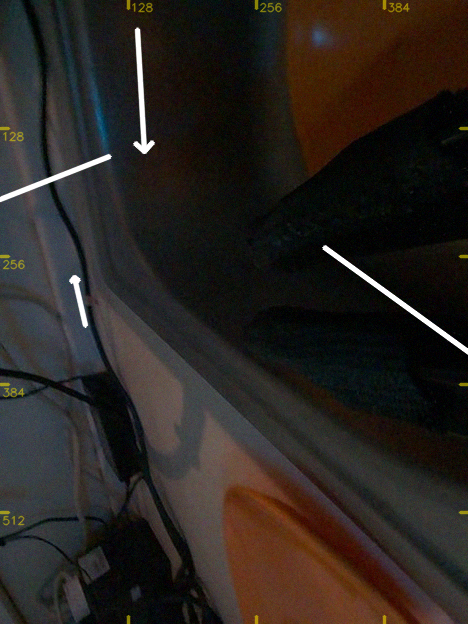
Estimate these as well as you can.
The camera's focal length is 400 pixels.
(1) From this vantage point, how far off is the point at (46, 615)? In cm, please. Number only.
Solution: 59.7
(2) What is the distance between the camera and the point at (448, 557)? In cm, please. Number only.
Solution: 13.0
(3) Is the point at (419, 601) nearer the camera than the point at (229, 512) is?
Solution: yes
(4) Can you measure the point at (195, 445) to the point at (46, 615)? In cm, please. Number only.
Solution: 52.8
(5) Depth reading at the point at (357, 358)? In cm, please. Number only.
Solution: 6.3
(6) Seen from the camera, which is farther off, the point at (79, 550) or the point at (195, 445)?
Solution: point at (79, 550)
